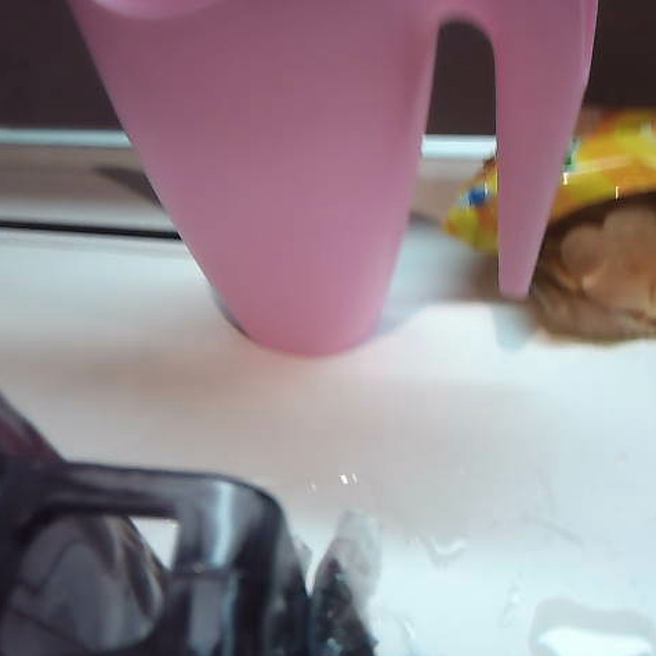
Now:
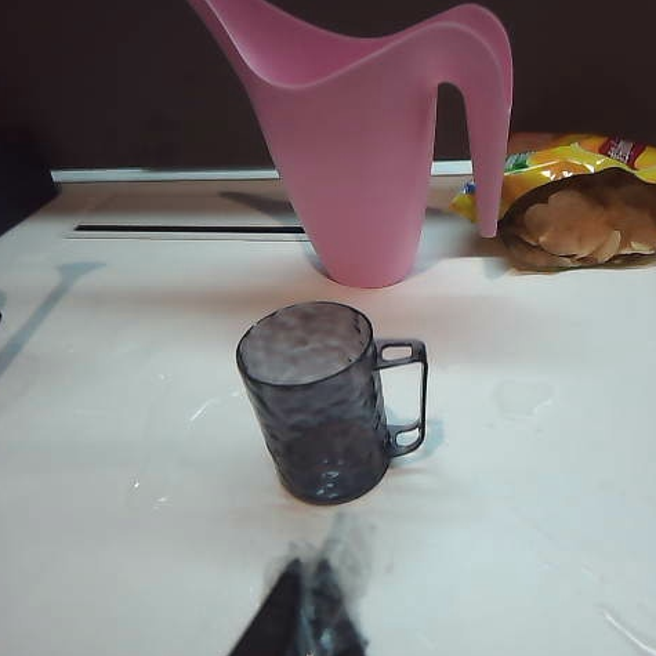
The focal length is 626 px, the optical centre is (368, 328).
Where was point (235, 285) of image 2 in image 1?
[89, 337]
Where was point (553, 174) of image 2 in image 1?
[620, 182]
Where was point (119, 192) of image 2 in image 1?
out of view
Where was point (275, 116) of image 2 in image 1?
[116, 58]
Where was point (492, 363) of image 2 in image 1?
[526, 549]
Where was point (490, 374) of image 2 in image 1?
[526, 579]
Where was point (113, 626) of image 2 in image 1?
out of view
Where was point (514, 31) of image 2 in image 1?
out of view
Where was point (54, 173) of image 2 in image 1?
out of view
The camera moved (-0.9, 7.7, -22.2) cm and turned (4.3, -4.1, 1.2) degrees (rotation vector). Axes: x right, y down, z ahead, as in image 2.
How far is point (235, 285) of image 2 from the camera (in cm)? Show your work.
In image 1: (89, 337)
Lens distortion: small
With the camera's turn undone = (89, 337) rotated by (-4.3, 4.1, -1.2) degrees = (141, 388)
Disparity in y = 388 - 285 = 103 px
Pixels from centre = 388 - 328 = 60 px
Depth = (focal length · move down - pixels from centre · move ahead) / disparity = (626 · 7.7 - 60 · (-22.2)) / 103 = (4820.2 - (-1332)) / 103 = 6152.2 / 103 = 59.7 cm
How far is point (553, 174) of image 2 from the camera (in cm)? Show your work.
In image 1: (620, 182)
Lens distortion: small
With the camera's turn undone = (620, 182) rotated by (-4.3, 4.1, -1.2) degrees = (667, 221)
Disparity in x = 667 - 553 = 114 px
Pixels from centre = 667 - 368 = 299 px
Depth = (focal length · move right - pixels from centre · move ahead) / disparity = (626 · (-0.9) - 299 · (-22.2)) / 114 = (-563.4 - (-6637.8)) / 114 = 6074.4 / 114 = 53.3 cm
